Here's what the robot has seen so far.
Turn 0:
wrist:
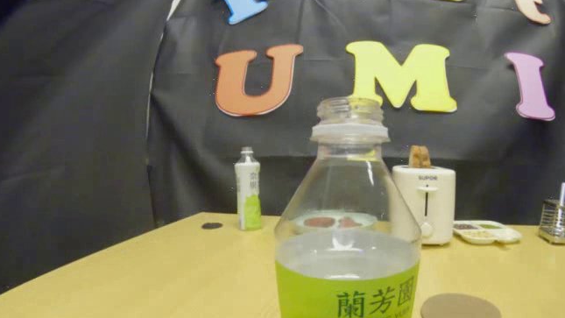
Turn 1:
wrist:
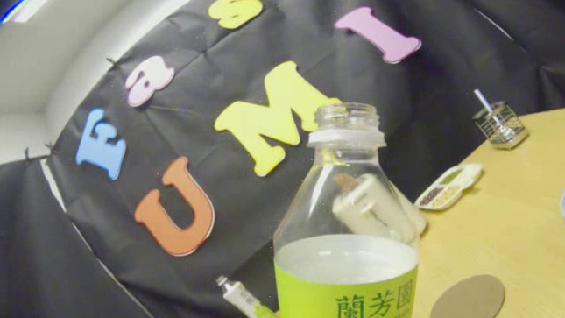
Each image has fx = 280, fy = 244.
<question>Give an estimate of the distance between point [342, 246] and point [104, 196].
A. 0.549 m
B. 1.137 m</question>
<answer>B</answer>
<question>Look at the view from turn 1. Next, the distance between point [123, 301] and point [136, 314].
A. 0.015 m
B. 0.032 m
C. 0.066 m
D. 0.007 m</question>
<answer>C</answer>
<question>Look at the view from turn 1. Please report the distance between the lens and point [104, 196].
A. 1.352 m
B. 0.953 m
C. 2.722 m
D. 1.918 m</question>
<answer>B</answer>
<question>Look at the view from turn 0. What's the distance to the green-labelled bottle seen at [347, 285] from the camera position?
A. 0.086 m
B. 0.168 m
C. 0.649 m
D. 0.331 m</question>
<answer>A</answer>
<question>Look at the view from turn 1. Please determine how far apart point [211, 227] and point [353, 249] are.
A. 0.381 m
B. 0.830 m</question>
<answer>B</answer>
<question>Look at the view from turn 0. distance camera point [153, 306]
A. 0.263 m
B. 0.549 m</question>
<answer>A</answer>
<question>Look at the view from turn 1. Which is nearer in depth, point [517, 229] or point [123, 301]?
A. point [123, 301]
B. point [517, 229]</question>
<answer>B</answer>
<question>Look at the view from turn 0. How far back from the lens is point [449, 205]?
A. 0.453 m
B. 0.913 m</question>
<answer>A</answer>
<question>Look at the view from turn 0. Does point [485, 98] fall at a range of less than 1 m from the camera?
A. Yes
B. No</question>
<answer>A</answer>
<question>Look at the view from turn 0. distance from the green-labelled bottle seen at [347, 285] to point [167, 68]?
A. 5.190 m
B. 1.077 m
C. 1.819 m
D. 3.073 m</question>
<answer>B</answer>
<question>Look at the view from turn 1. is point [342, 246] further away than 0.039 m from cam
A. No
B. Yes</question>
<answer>B</answer>
